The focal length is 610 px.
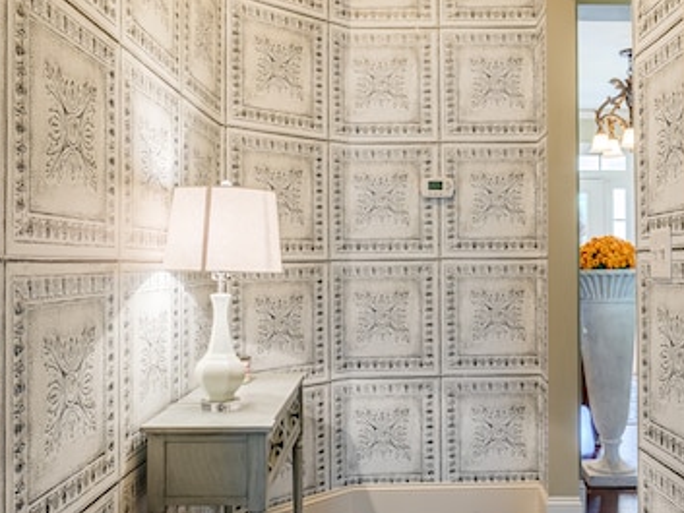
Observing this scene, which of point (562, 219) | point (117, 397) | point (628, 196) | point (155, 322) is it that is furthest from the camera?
point (628, 196)

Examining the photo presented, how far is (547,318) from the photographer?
2.71 meters

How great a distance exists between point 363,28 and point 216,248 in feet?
5.33

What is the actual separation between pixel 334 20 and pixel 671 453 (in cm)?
233

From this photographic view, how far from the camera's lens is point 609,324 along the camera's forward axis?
3.26m

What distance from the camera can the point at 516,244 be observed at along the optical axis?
9.36ft

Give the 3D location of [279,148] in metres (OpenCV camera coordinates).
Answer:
(-0.26, -0.48, 2.73)

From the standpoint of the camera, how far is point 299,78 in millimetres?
2790

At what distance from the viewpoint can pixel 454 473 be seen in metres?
2.88

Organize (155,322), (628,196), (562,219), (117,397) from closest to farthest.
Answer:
1. (117,397)
2. (155,322)
3. (562,219)
4. (628,196)

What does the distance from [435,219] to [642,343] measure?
4.59ft

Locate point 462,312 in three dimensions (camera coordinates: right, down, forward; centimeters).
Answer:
(58, 27, 288)

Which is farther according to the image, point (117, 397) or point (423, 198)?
point (423, 198)

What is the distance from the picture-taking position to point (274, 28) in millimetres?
2721

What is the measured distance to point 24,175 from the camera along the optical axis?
118 centimetres

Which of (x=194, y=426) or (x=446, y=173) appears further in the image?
(x=446, y=173)

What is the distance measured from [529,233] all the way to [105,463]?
2058 millimetres

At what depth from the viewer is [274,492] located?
268cm

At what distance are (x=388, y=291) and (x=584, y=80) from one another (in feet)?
13.5

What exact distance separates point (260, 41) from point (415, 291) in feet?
4.36

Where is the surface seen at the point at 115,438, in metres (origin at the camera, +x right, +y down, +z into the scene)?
(-0.55, 0.45, 1.59)

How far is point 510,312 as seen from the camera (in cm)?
287

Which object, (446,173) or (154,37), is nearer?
(154,37)
